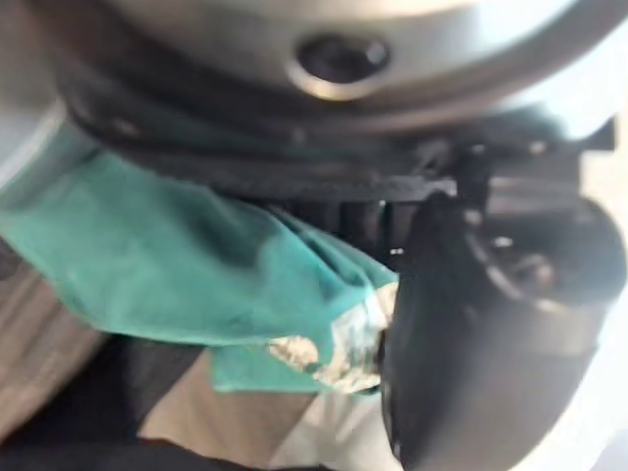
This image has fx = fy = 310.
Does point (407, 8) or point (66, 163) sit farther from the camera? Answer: Point (66, 163) is further away.
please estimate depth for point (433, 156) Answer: About 4.7 cm.
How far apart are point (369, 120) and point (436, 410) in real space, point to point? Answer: I'd say 5.1 cm.
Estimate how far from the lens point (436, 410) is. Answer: 5.3 cm.
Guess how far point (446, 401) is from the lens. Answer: About 5.0 cm from the camera.
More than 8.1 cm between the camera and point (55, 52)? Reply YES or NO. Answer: NO
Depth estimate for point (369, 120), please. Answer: I'd say 4.5 cm.
